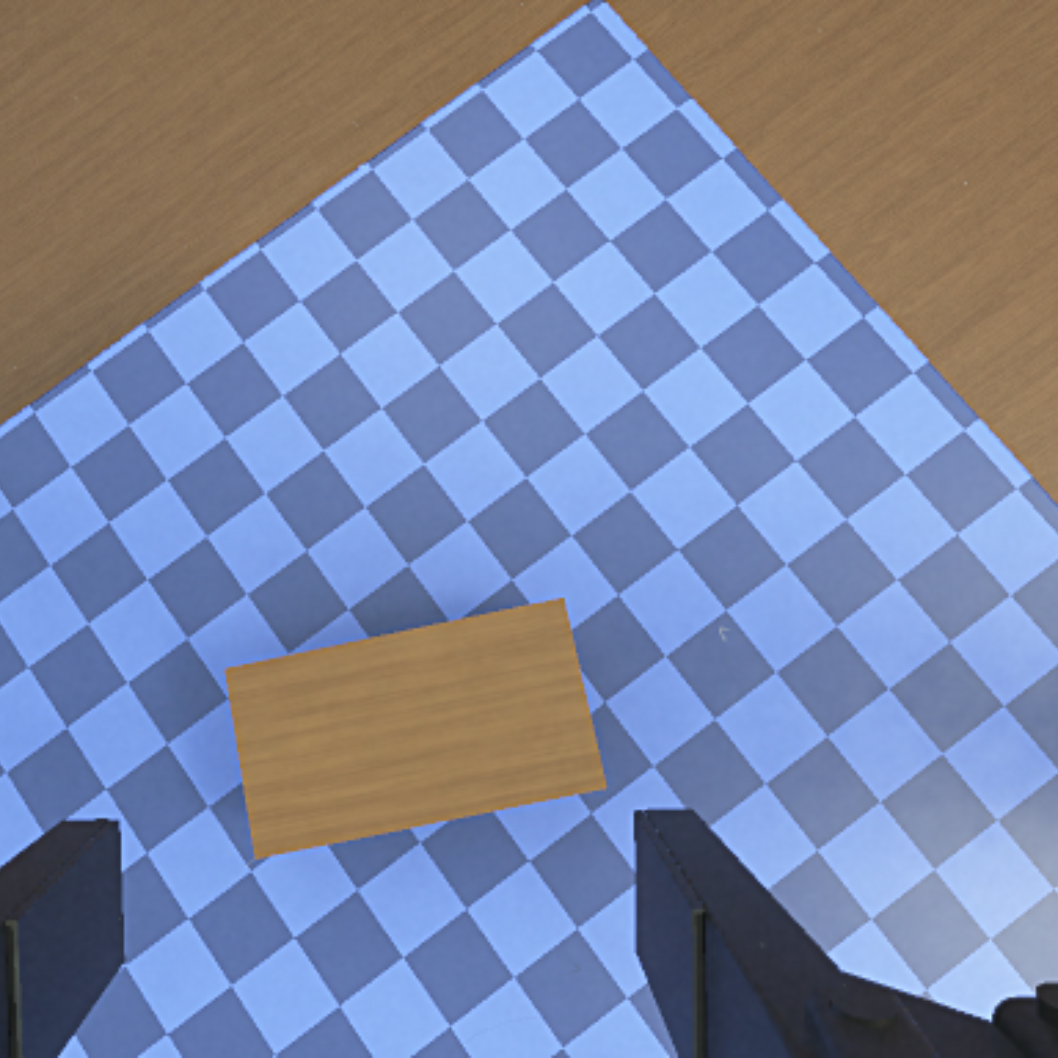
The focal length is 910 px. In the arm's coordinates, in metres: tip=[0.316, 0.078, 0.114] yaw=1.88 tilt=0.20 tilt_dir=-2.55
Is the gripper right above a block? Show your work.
Block: at (411, 728)
Spot straight below the gripper: (453, 758)
Error right in the picture ≈ -0.014 m
Error up in the picture ≈ 0.010 m
Picture right, in the arm's axes = (cos(yaw), sin(yaw)) = (cos(1.88), sin(1.88)) = (-0.304, 0.953)
Picture up, in the arm's axes = (-sin(yaw), cos(yaw)) = (-0.953, -0.304)
Move = error right × picture right + error up × picture up = -0.014 × (-0.304, 0.953) + 0.010 × (-0.953, -0.304) = (-0.005, -0.016) m
Goal = tip + move = (0.316, 0.078) + (-0.005, -0.016) = (0.311, 0.062) m
Length of the move = √((-0.005)² + (-0.016)²) = 0.017 m
Lined up (within 0.02 m)? 0.017 < 0.02, so yes
